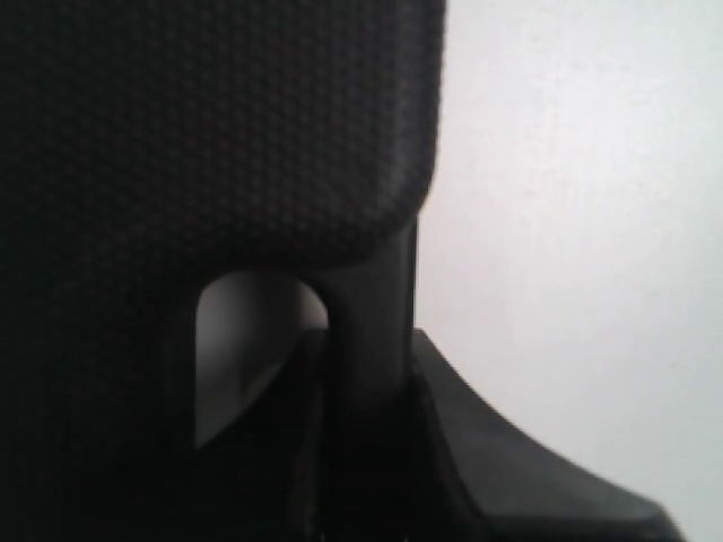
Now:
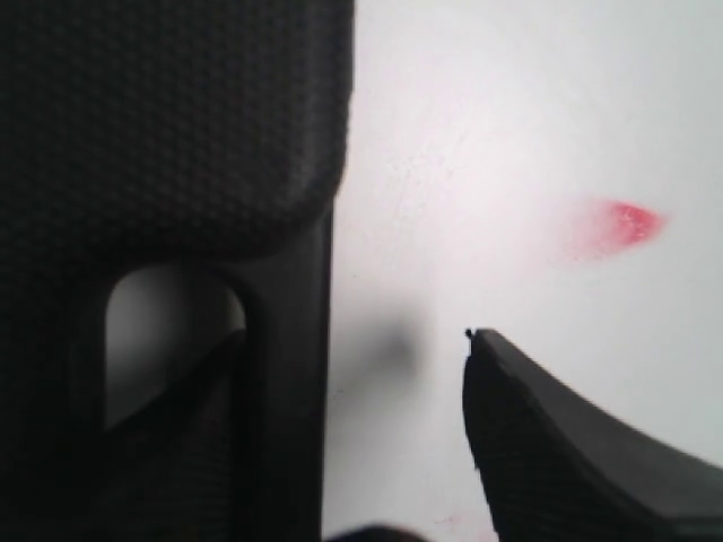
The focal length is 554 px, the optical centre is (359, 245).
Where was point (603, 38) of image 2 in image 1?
out of view
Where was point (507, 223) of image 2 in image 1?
out of view
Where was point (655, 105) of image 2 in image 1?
out of view
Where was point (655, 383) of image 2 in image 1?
out of view
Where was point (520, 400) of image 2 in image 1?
on the gripper
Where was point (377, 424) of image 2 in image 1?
out of view
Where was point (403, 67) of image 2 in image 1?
out of view
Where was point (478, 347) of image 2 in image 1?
on the gripper
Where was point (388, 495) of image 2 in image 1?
out of view
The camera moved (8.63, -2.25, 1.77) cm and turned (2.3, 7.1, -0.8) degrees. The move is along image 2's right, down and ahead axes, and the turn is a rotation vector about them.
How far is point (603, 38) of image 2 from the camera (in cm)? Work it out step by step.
Match in image 1: out of view, so can't triangulate
Estimated depth ≈ 14.4 cm
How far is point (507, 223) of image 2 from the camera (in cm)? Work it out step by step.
Match in image 1: out of view, so can't triangulate
Estimated depth ≈ 14.1 cm
